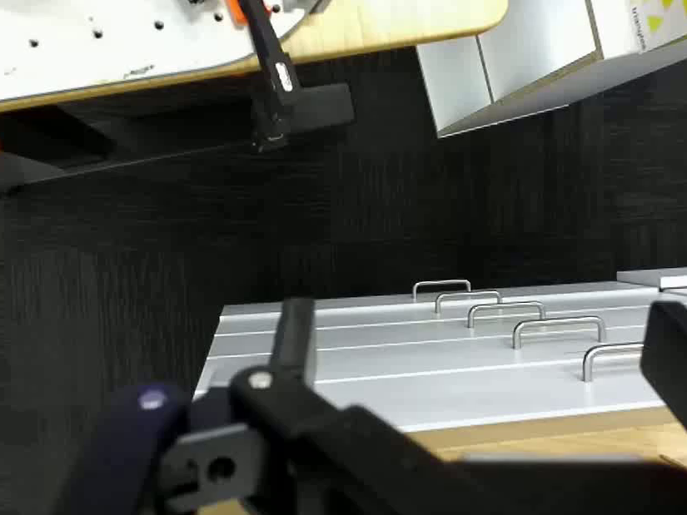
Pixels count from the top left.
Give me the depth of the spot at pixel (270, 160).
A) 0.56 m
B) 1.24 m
B)
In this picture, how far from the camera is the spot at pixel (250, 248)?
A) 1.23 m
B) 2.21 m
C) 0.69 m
A)
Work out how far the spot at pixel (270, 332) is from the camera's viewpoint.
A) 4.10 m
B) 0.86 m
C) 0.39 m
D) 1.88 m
B)
